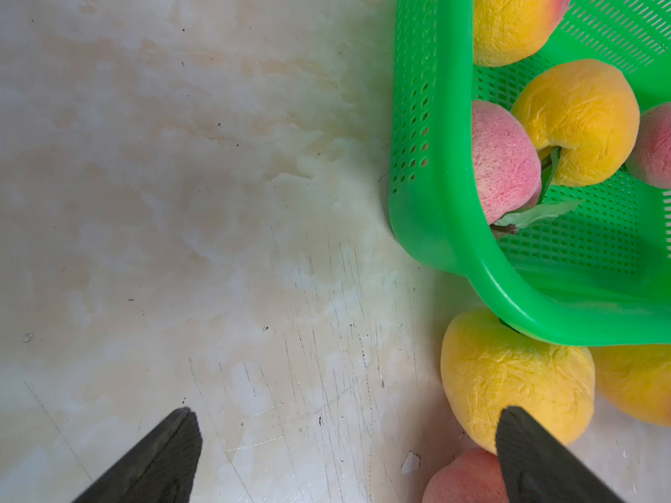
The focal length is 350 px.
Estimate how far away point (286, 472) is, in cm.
17.1
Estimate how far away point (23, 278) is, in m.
0.136
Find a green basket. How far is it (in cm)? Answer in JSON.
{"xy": [657, 266], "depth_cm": 33.3}
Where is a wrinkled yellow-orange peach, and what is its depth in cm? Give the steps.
Pixel: (574, 109)
Opposite edges: (552, 68), (614, 172)
Apparent size = √((614 − 552)² + (172 − 68)²) = 121 px
Physical size ≈ 7.5 cm
Depth = focal length × physical size / apparent size = 350 × 7.5 / 121 = 21.7 cm
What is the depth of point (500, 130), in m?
0.162
